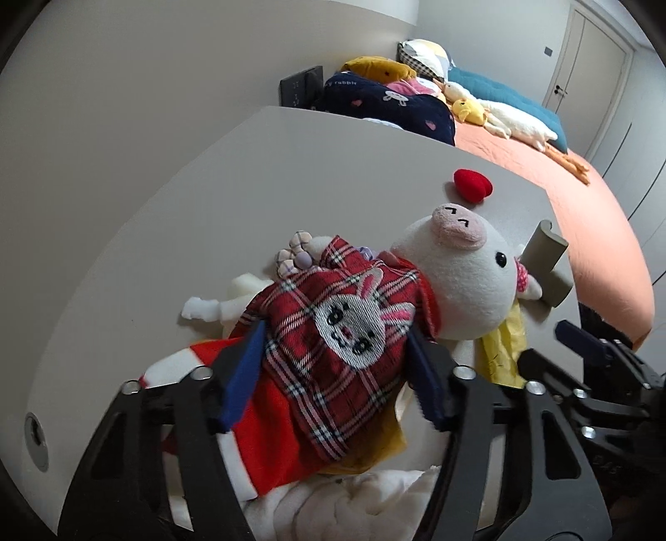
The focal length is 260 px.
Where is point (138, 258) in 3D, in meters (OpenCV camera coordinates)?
(-0.187, -0.006, 0.191)

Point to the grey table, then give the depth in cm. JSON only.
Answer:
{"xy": [291, 175], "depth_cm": 26.3}

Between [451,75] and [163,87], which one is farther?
[451,75]

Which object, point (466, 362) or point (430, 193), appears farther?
point (430, 193)

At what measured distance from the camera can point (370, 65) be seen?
21.08 inches

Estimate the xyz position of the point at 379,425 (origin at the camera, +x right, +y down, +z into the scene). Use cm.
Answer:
(1.9, 7.0, 9.6)

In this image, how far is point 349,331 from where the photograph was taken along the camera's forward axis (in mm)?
105

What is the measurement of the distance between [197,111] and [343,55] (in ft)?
1.770

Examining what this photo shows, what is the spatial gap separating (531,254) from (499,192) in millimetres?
141

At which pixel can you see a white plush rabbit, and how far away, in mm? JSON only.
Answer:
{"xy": [458, 283], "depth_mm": 121}

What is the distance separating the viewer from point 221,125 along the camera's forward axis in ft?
1.011

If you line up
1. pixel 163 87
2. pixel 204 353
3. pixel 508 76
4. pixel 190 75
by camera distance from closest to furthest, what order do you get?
pixel 204 353, pixel 163 87, pixel 190 75, pixel 508 76

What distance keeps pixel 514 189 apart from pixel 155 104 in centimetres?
46.8

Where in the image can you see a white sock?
[354,500]

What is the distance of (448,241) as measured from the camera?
0.124 metres

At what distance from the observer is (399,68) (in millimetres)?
522

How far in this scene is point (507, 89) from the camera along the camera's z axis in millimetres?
1295

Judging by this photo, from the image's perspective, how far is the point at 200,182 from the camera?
0.835ft

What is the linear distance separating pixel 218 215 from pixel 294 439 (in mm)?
206

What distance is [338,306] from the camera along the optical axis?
0.110 metres
